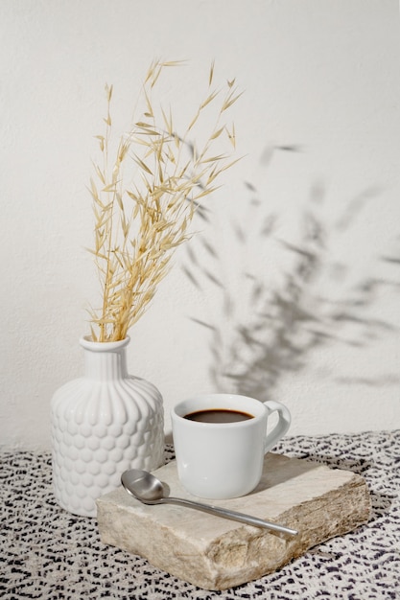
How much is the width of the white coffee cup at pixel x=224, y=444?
~8.8 cm
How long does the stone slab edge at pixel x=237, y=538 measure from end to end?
~20.7 cm
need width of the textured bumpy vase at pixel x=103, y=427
~9.9 cm
